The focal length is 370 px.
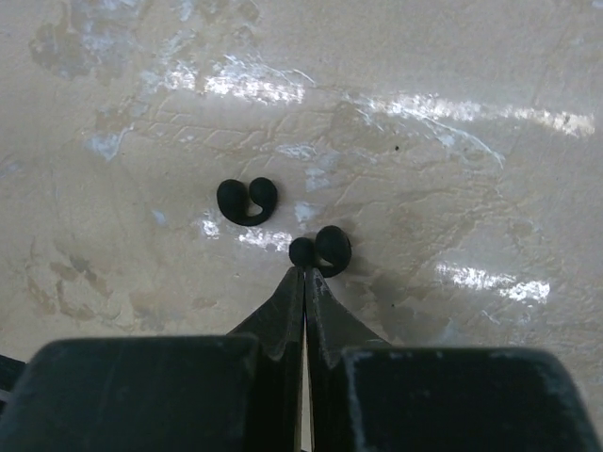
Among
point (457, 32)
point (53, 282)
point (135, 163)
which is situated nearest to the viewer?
point (457, 32)

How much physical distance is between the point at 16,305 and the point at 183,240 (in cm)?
12.8

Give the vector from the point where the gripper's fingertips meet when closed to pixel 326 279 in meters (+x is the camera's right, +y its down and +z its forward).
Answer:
(0.009, 0.004, 0.022)

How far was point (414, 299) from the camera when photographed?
0.162m

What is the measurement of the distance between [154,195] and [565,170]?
18.2cm

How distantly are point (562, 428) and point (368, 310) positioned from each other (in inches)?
5.55

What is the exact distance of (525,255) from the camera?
148 mm

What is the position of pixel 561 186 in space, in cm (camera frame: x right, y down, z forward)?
(9.7, -1.7, 14.1)

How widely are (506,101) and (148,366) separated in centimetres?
15.4

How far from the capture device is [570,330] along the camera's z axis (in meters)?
0.149

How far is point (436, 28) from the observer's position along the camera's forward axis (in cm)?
14.3

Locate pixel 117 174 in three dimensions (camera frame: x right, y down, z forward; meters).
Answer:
(-0.099, -0.029, 0.190)

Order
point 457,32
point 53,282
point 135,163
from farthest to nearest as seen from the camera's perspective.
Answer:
point 53,282 → point 135,163 → point 457,32

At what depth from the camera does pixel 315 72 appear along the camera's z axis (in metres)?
0.157

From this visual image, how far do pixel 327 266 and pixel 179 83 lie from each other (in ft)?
0.360

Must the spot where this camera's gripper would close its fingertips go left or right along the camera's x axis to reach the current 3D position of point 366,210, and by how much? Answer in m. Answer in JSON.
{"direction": "right", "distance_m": 0.026}

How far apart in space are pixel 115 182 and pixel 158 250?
0.137ft

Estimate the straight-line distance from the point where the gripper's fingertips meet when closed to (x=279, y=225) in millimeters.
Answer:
33

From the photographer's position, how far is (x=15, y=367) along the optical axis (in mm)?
233

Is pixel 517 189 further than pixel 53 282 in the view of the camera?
No

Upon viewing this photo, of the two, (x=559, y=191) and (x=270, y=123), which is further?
(x=270, y=123)

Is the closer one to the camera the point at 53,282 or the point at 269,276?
the point at 269,276

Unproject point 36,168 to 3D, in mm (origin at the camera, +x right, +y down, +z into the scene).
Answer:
(-151, -35, 202)

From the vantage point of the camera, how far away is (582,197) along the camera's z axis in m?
0.140

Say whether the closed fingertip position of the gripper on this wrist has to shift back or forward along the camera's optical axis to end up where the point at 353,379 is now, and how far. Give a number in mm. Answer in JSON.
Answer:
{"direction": "back", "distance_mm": 117}

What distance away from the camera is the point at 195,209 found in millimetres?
182

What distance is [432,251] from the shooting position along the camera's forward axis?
15.7cm
